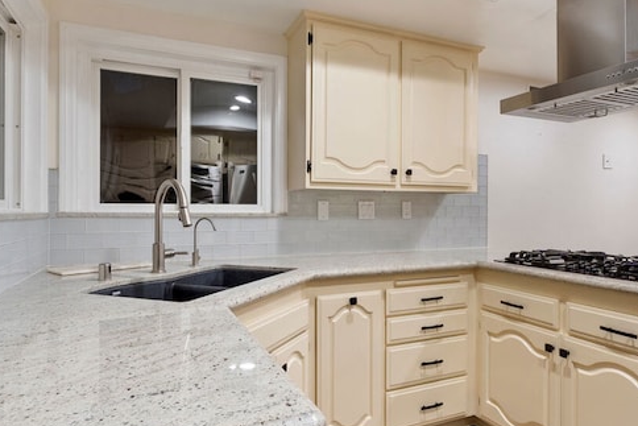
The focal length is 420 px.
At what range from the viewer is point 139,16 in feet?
6.94

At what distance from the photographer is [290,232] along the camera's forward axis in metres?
2.34

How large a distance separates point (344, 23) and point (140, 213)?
1362 mm

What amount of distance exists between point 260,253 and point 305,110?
30.9 inches

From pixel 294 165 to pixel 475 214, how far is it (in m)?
1.27

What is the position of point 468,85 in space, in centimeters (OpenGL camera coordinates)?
(85, 72, -239)

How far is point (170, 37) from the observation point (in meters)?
2.16

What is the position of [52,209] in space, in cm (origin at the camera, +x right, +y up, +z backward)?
(-119, 1, -196)

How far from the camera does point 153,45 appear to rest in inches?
83.3

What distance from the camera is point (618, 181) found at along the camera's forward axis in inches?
123

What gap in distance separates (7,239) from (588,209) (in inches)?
133

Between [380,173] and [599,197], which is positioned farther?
[599,197]

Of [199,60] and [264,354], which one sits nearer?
[264,354]

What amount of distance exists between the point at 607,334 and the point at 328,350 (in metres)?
1.07

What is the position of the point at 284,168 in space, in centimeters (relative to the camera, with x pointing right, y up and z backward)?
(-19, 24, -232)

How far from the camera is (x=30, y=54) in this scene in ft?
6.05

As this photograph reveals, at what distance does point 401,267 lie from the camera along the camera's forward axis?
190 cm

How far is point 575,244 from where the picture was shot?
294 cm

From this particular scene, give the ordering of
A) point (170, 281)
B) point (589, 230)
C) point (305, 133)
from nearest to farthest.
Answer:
1. point (170, 281)
2. point (305, 133)
3. point (589, 230)

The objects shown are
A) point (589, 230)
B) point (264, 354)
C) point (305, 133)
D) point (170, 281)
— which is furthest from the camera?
point (589, 230)

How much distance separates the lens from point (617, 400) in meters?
1.40

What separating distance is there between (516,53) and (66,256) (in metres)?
2.62

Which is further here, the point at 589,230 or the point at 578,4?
the point at 589,230
